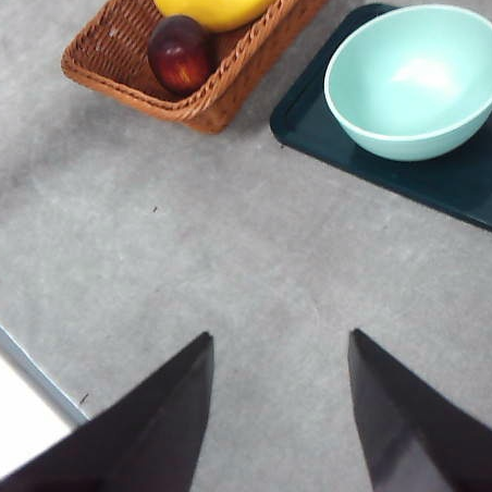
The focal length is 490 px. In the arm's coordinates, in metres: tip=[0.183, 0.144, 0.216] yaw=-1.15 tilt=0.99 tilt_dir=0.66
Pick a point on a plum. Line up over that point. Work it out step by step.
Plum: at (180, 52)
Where the gripper would land: (396, 462)
Offset right in the image ≈ -0.131 m
Offset up in the image ≈ 0.314 m
Image right, in the arm's axes = (cos(yaw), sin(yaw)) = (cos(-1.15), sin(-1.15)) = (0.408, -0.913)
Image up, in the arm's axes = (-sin(yaw), cos(yaw)) = (0.913, 0.408)
Move = offset right · image right + offset up · image up = -0.131 · (0.408, -0.913) + 0.314 · (0.913, 0.408) = (0.233, 0.248) m
Target = tip + move = (0.183, 0.144) + (0.233, 0.248) = (0.416, 0.392) m
Distance to move = √(0.233² + 0.248²) = 0.340 m
Lined up already (within 0.02 m)? 0.340 ≥ 0.02, so no
